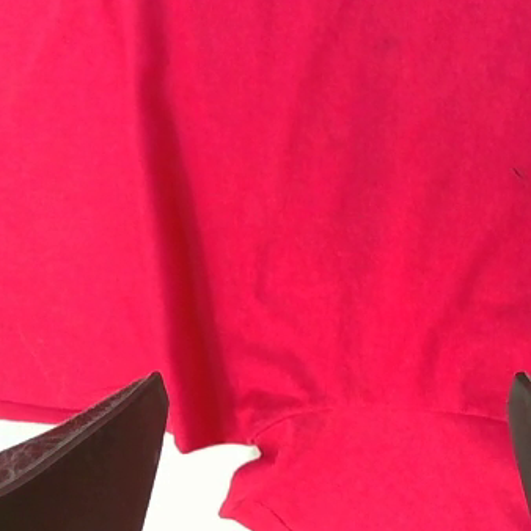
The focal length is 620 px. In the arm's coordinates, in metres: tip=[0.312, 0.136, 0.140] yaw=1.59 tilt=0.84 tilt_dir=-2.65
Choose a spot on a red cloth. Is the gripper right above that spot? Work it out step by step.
Red cloth: pixel (343, 179)
Going straight down, the gripper lands at: (470, 319)
Error right in the picture ≈ -0.058 m
Error up in the picture ≈ 0.059 m
Picture right, in the arm's axes = (cos(yaw), sin(yaw)) = (cos(1.59), sin(1.59)) = (-0.019, 1.000)
Picture up, in the arm's axes = (-sin(yaw), cos(yaw)) = (-1.000, -0.019)
Move = error right × picture right + error up × picture up = -0.058 × (-0.019, 1.000) + 0.059 × (-1.000, -0.019) = (-0.058, -0.059) m
Target = tip + move = (0.312, 0.136) + (-0.058, -0.059) = (0.254, 0.077) m
Distance to move = √((-0.058)² + (-0.059)²) = 0.083 m
Lined up (within 0.02 m)? 0.083 ≥ 0.02, so no
